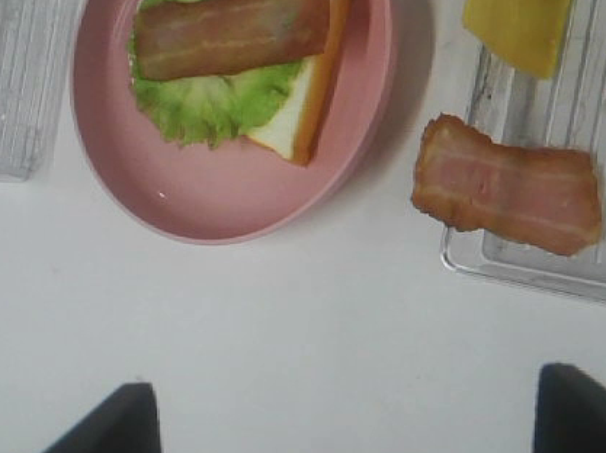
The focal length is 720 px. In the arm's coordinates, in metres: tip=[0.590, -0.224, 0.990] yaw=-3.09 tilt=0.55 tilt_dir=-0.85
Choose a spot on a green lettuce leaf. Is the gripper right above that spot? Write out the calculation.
Green lettuce leaf: at (196, 109)
Where the gripper would land: (504, 331)
Gap right in the image ≈ -0.165 m
Gap up in the image ≈ 0.119 m
Image right, in the arm's axes = (cos(yaw), sin(yaw)) = (cos(-3.09), sin(-3.09)) = (-0.999, -0.052)
Image up, in the arm's axes = (-sin(yaw), cos(yaw)) = (0.052, -0.999)
Move = gap right · image right + gap up · image up = -0.165 · (-0.999, -0.052) + 0.119 · (0.052, -0.999) = (0.171, -0.110) m
Goal = tip + move = (0.590, -0.224) + (0.171, -0.110) = (0.761, -0.334) m
Distance to move = √(0.171² + (-0.110)²) = 0.203 m
Lined up (within 0.02 m)? 0.203 ≥ 0.02, so no
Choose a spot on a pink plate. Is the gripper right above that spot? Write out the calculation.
Pink plate: at (228, 193)
Where the gripper would land: (504, 331)
Gap right in the image ≈ -0.154 m
Gap up in the image ≈ 0.074 m
Image right, in the arm's axes = (cos(yaw), sin(yaw)) = (cos(-3.09), sin(-3.09)) = (-0.999, -0.052)
Image up, in the arm's axes = (-sin(yaw), cos(yaw)) = (0.052, -0.999)
Move = gap right · image right + gap up · image up = -0.154 · (-0.999, -0.052) + 0.074 · (0.052, -0.999) = (0.158, -0.066) m
Goal = tip + move = (0.590, -0.224) + (0.158, -0.066) = (0.748, -0.290) m
Distance to move = √(0.158² + (-0.066)²) = 0.171 m
Lined up (within 0.02 m)? 0.171 ≥ 0.02, so no
